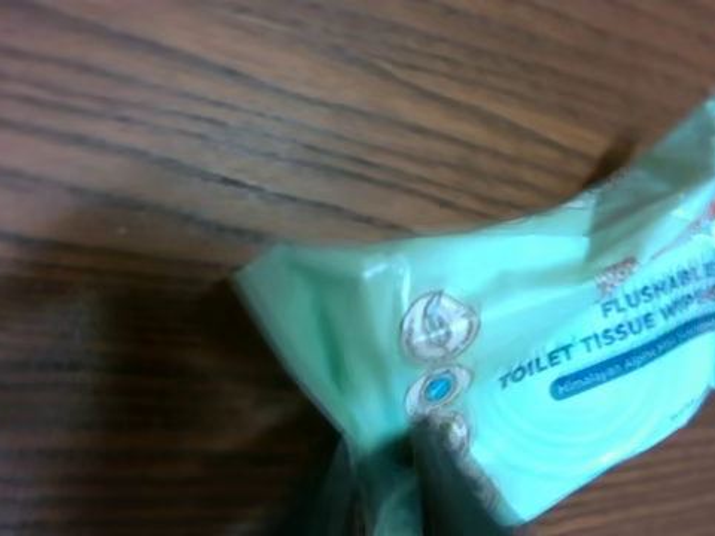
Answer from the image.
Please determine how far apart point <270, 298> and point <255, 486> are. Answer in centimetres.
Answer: 4.0
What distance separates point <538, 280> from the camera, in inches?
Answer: 4.7
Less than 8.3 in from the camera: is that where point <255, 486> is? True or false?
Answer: True
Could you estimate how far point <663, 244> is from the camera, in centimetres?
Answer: 12.4
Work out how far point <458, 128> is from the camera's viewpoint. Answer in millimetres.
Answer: 123
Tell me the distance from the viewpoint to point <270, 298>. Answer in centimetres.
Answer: 10.5
